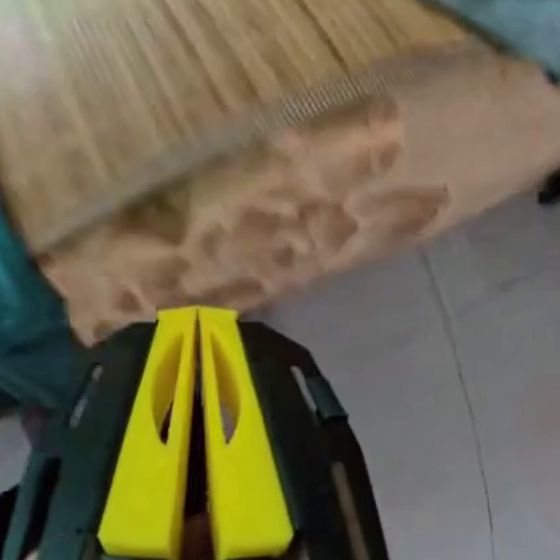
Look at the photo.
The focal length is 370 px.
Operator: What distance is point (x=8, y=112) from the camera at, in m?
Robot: Approximately 0.160 metres.
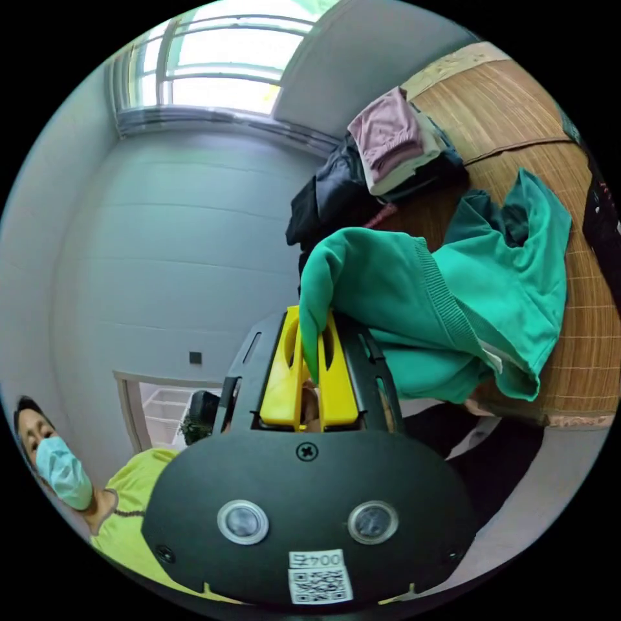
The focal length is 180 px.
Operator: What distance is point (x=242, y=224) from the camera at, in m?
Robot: Approximately 1.346 metres.
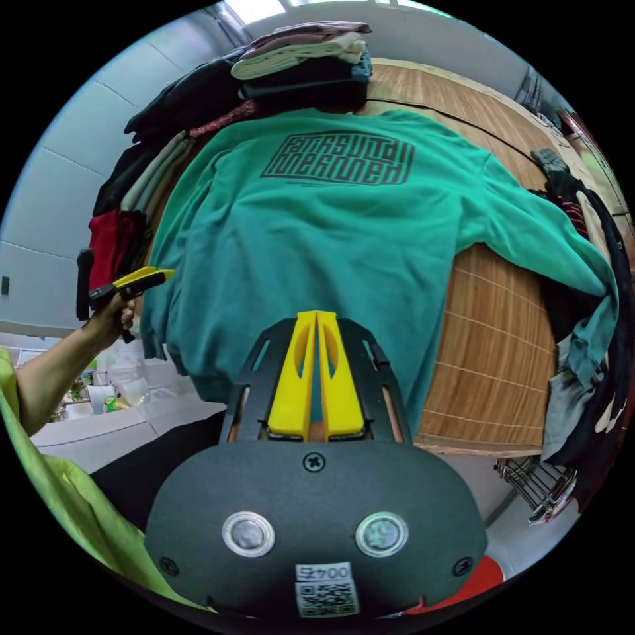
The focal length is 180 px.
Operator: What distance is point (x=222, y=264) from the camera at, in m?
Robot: Approximately 0.271 metres.
